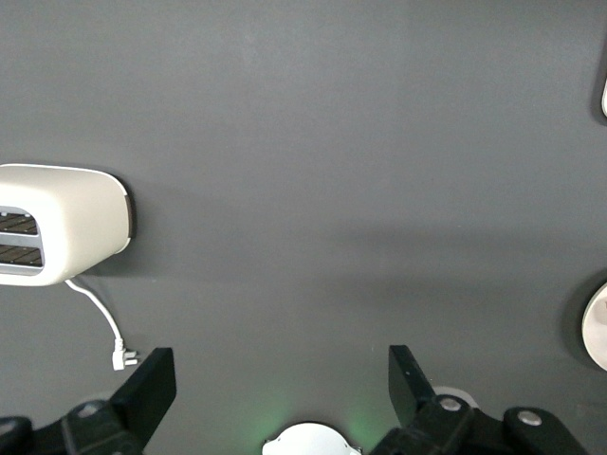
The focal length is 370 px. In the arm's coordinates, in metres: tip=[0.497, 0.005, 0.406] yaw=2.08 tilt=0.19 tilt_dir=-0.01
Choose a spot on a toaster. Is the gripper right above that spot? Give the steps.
Toaster: pixel (58, 223)
Where the gripper would land: (324, 204)
Offset right in the image ≈ -0.314 m
Offset up in the image ≈ 0.008 m (as if seen from straight overhead; perspective puts the point's pixel below the landing spot)
Image right, in the arm's axes = (cos(yaw), sin(yaw)) = (cos(2.08), sin(2.08)) = (-0.487, 0.873)
Image up, in the arm's axes = (-sin(yaw), cos(yaw)) = (-0.873, -0.487)
Move = offset right × image right + offset up × image up = -0.314 × (-0.487, 0.873) + 0.008 × (-0.873, -0.487) = (0.146, -0.278) m
Goal = tip + move = (0.497, 0.005) + (0.146, -0.278) = (0.643, -0.273) m
Length of the move = √(0.146² + (-0.278)²) = 0.314 m
Lined up (within 0.02 m)? 0.314 ≥ 0.02, so no
